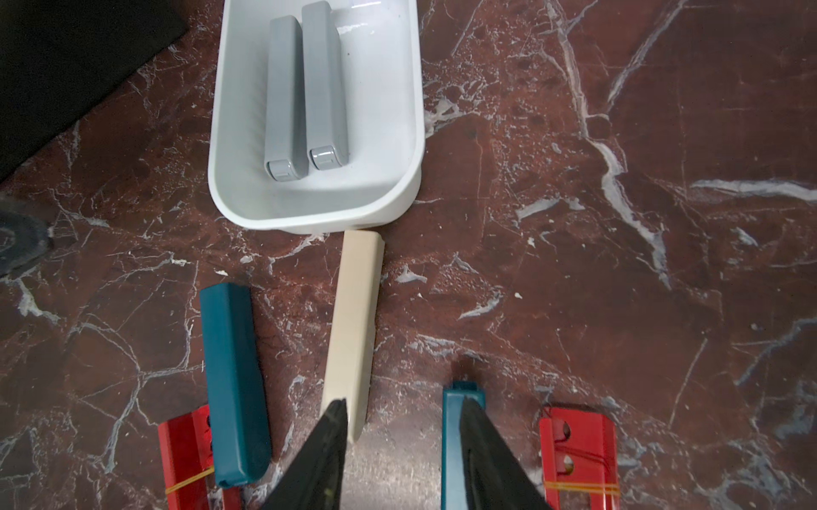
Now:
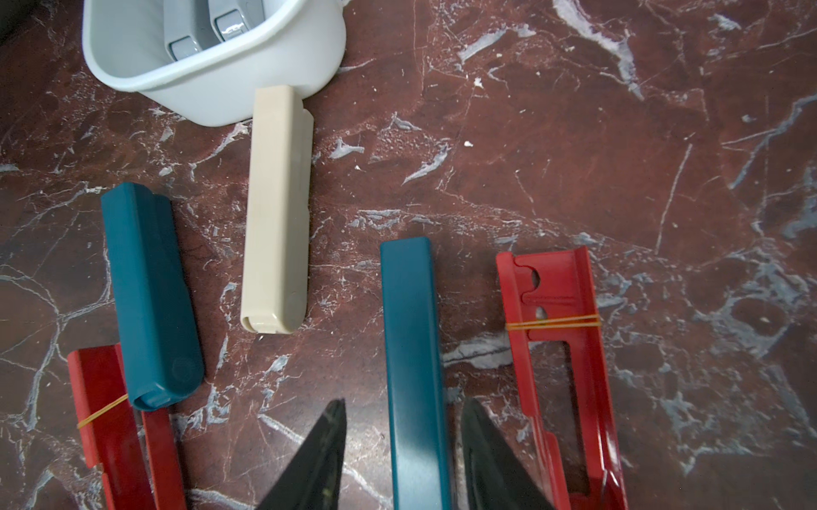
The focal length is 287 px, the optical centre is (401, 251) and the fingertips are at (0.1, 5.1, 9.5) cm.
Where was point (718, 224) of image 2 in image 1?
[722, 414]
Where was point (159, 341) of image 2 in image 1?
[244, 433]
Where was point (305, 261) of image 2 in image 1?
[369, 372]
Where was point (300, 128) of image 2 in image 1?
[378, 262]
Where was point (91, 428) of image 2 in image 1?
[176, 496]
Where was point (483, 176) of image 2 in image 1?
[529, 328]
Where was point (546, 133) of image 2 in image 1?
[586, 301]
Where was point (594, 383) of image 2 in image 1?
out of view
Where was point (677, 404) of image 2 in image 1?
out of view
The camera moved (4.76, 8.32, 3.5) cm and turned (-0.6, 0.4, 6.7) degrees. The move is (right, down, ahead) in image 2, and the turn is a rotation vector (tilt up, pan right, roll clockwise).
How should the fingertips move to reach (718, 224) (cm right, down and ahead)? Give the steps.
In image 1: (722, 414)
Lens distortion: small, but non-square pixels can throw off triangulation
Depth ≈ 14.9 cm
Right of the camera = (x - centre x) · depth / focal length = (718 - 401) · 14.9 / 287 = 16.5 cm
Down from the camera = (y - centre y) · depth / focal length = (224 - 251) · 14.9 / 287 = -1.4 cm
From the fingertips = (right, down, depth) - fingertips = (16.5, -1.4, 14.9) - (0.1, 5.1, 9.5) = (16.4, -6.5, 5.4) cm
Between the fingers? no
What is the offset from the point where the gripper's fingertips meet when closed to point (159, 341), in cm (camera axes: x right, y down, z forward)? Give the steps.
In image 1: (244, 433)
Lens distortion: small
Without the rotation = (244, 433) rotated by (0.6, -0.4, -6.7) degrees = (265, 447)
Shift in x = 265 - 159 = 106 px
Pixels from centre = 265 - 401 = -136 px
Depth = (focal length · move right - pixels from centre · move ahead) / shift = (287 · 4.76 - (-136) · 3.5) / 106 = (1366.12 - (-476)) / 106 = 1842.12 / 106 = 17.4 cm
Right of the camera ≈ -14.7 cm
Down from the camera ≈ 5.1 cm
From the fingertips = (right, down, depth) - fingertips = (-14.7, 5.1, 17.4) - (0.1, 5.1, 9.5) = (-14.8, 0.0, 7.9) cm
Between the fingers? no
